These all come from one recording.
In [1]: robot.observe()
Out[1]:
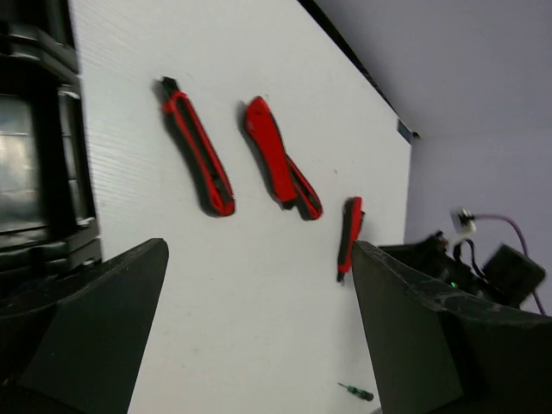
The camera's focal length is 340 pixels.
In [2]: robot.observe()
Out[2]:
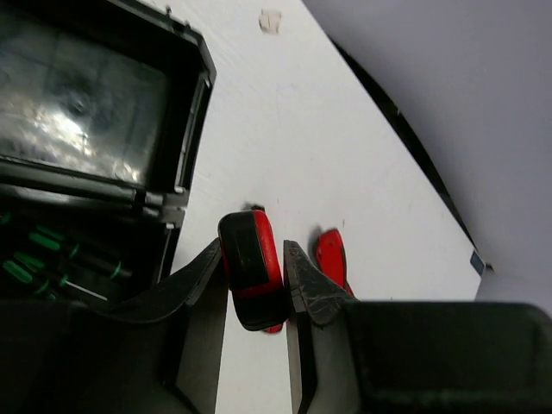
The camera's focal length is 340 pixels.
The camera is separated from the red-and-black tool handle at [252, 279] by 4.7 inches.
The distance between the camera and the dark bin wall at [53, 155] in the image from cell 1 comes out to 9.6 inches.
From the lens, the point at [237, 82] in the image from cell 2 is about 13.2 inches away.
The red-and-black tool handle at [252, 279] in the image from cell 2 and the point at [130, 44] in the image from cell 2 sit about 8.4 inches from each other.
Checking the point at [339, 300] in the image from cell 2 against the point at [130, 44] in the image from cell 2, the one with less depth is the point at [339, 300] in the image from cell 2.
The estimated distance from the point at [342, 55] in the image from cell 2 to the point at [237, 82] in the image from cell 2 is 7.4 inches.
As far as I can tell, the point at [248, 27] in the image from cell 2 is 13.2 inches from the camera.
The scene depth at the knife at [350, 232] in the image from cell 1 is 24.3 inches.
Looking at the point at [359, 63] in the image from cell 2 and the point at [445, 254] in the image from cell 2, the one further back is the point at [445, 254] in the image from cell 2.
